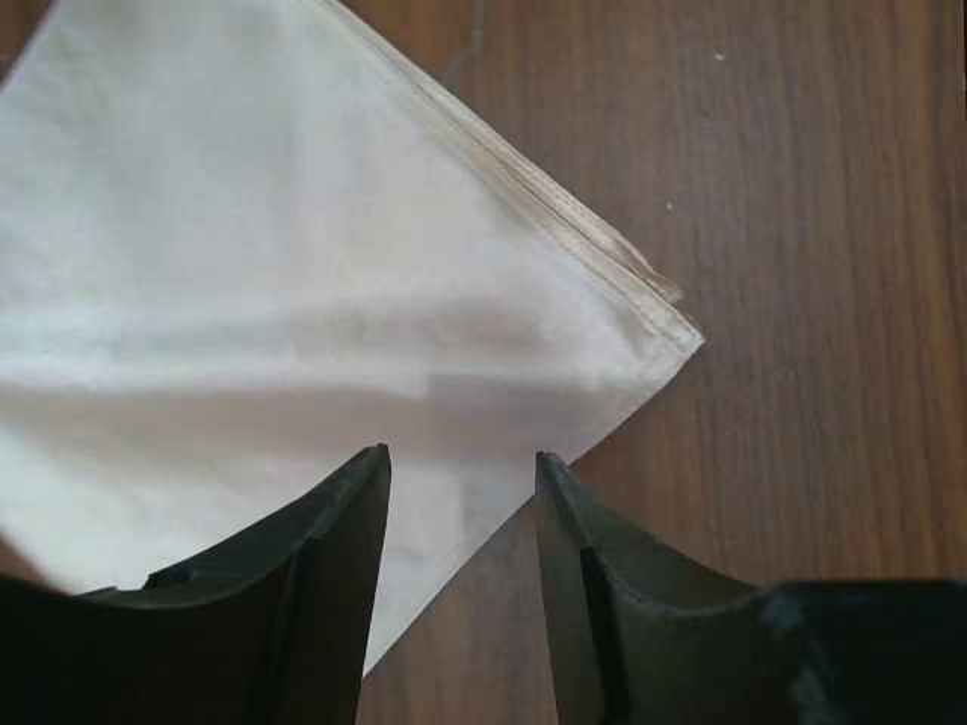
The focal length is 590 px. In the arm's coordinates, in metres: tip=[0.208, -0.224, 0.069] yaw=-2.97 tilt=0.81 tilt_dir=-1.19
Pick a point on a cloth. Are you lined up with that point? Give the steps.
Cloth: at (280, 263)
Where the gripper would land if lowered straight down: (502, 429)
Gap right in the picture ≈ -0.081 m
Gap up in the picture ≈ 0.059 m
Picture right, in the arm's axes = (cos(yaw), sin(yaw)) = (cos(-2.97), sin(-2.97)) = (-0.985, -0.171)
Picture up, in the arm's axes = (-sin(yaw), cos(yaw)) = (0.171, -0.985)
Move = gap right × picture right + gap up × picture up = -0.081 × (-0.985, -0.171) + 0.059 × (0.171, -0.985) = (0.090, -0.044) m
Target = tip + move = (0.208, -0.224) + (0.090, -0.044) = (0.298, -0.268) m
Length of the move = √(0.090² + (-0.044)²) = 0.100 m
Lined up (within 0.02 m)? 0.100 ≥ 0.02, so no
